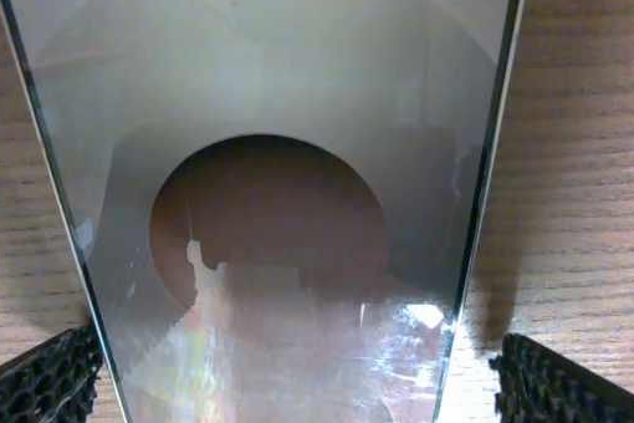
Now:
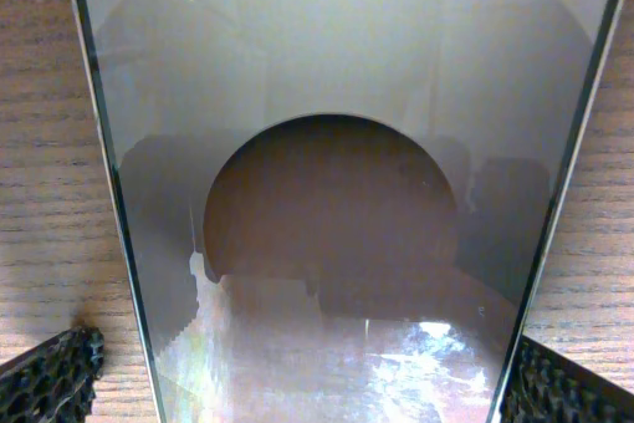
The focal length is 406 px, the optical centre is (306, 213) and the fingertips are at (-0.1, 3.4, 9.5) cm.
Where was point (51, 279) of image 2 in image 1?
[56, 274]
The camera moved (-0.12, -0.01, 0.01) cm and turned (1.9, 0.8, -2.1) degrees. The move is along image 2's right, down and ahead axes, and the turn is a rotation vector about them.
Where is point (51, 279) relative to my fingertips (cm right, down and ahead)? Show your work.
Same point in image 1: (56, 274)
Lens distortion: small
Corrected for the turn = (56, 274) rotated by (-1.9, -0.8, 2.1) degrees = (44, 279)
Shift in x = 44 - 51 = -7 px, too small to triangulate
Estimated depth ~ 8.8 cm
Right of the camera = (x - centre x) * depth / focal length = (51 - 306) * 8.8 / 406 = -5.5 cm
Down from the camera = (y - centre y) * depth / focal length = (279 - 213) * 8.8 / 406 = 1.4 cm
Offset = (right, down, depth) - fingertips = (-5.5, 1.4, 8.8) - (-0.1, 3.4, 9.5) = (-5.4, -2.0, -0.7) cm
Between the fingers? no
